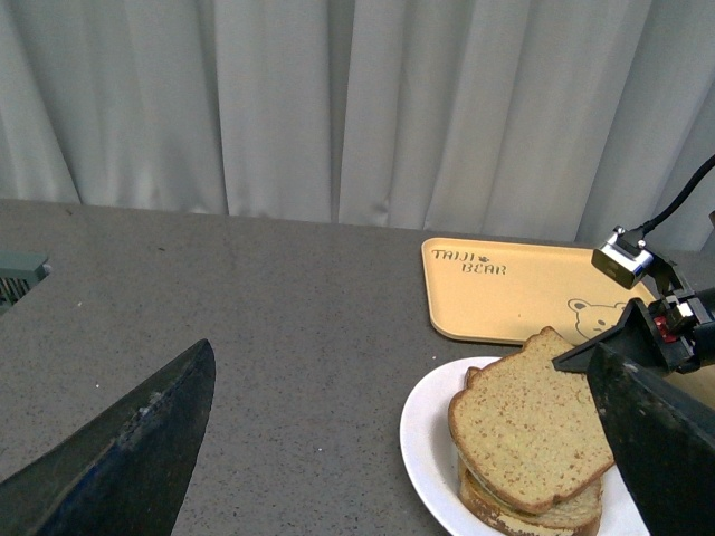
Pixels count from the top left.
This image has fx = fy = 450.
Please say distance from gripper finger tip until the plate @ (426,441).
30 centimeters
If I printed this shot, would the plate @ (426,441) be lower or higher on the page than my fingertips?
Lower
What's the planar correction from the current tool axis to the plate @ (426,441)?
Right: 5 centimeters, down: 24 centimeters
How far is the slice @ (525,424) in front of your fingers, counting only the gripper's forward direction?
16 centimeters
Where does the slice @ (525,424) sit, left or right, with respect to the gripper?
Right
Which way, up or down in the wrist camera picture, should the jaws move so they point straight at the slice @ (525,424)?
Down
